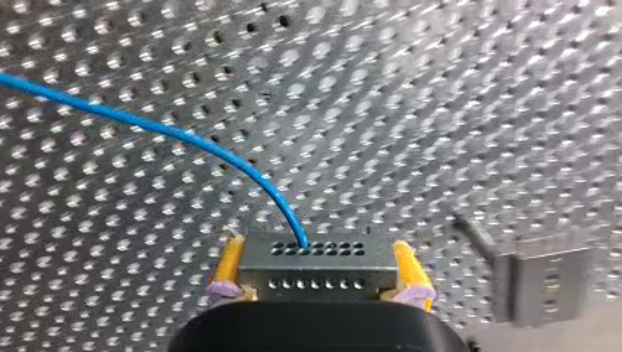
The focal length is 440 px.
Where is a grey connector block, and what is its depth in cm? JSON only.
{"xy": [540, 270], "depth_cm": 19.7}
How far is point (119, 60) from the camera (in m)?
0.264
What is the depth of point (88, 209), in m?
0.302
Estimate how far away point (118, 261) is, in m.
0.322
